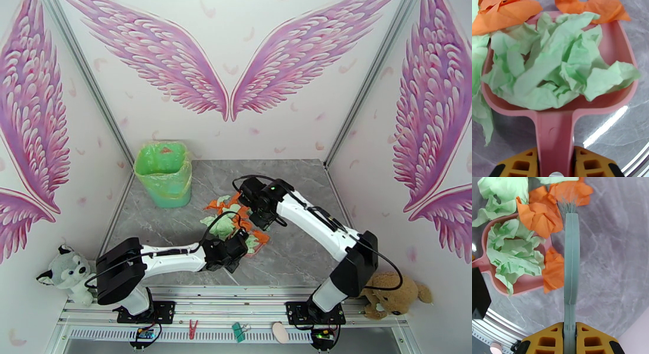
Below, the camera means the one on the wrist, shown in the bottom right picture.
Prompt: Which of point [507, 345] and the dustpan near [527, 285] is the camera farther from? Answer in a sentence.
Response: Of point [507, 345] and the dustpan near [527, 285], the camera is farther from point [507, 345].

Prompt: Which of point [499, 201] and the green hand brush near [571, 258] is the camera farther from? Answer in a sentence.
Response: Of point [499, 201] and the green hand brush near [571, 258], the camera is farther from point [499, 201].

Prompt: Which of point [641, 191] and point [476, 216] is the camera farther from? Answer in a sentence.
Response: Of point [641, 191] and point [476, 216], the camera is farther from point [641, 191].

